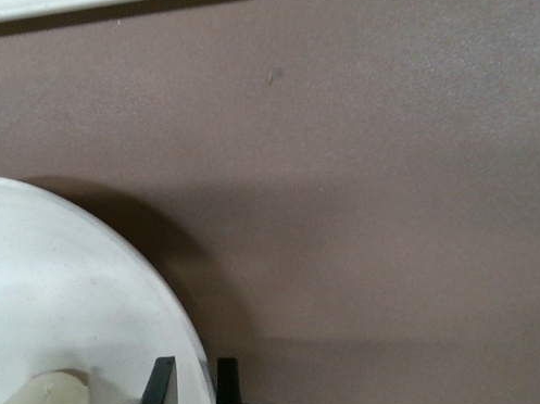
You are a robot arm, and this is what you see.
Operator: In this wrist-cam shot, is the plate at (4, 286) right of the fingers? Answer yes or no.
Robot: no
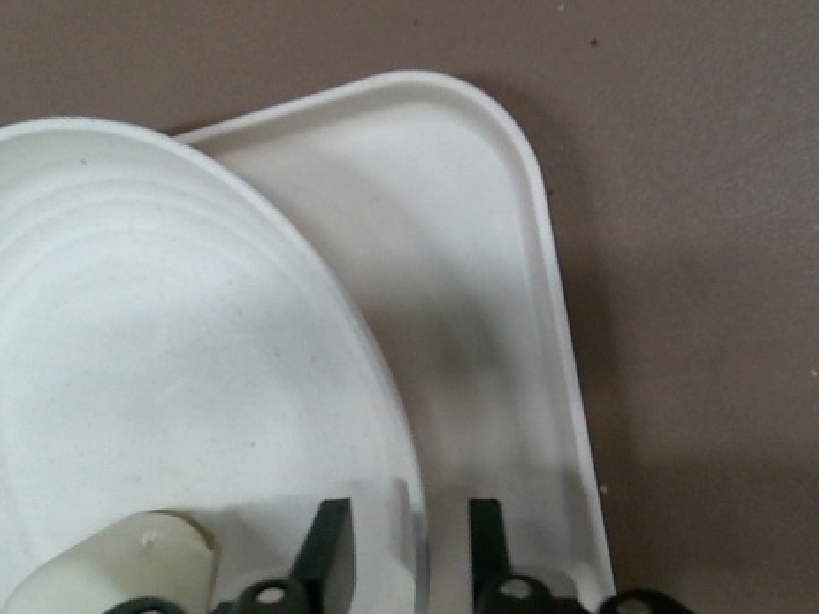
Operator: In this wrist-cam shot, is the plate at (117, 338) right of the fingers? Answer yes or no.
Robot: no
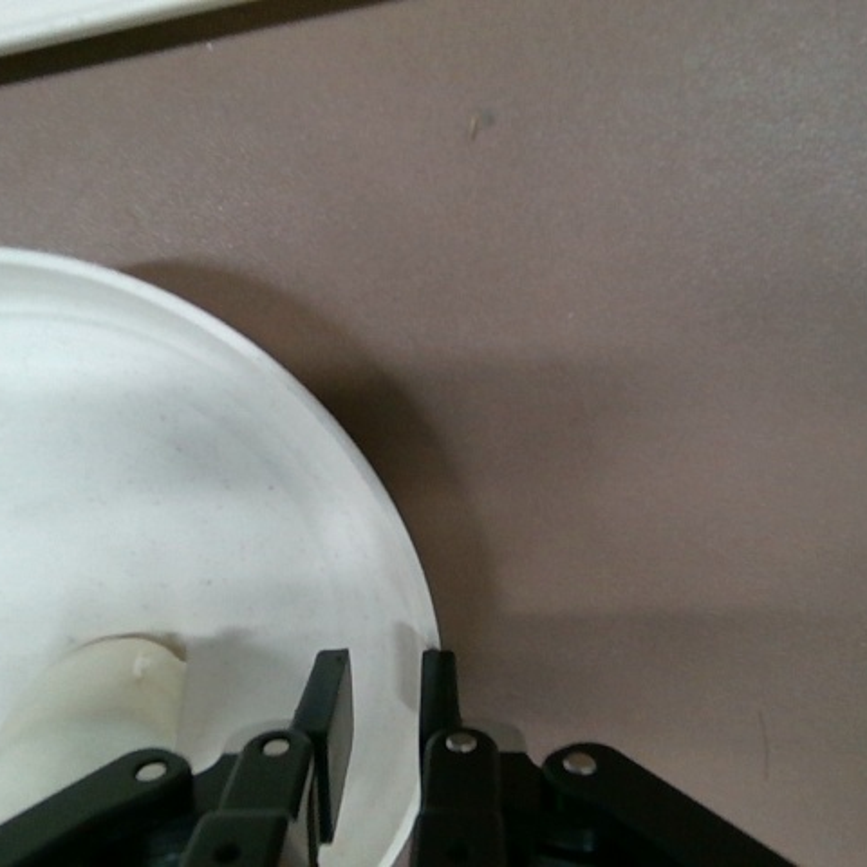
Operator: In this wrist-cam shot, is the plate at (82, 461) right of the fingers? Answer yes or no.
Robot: no
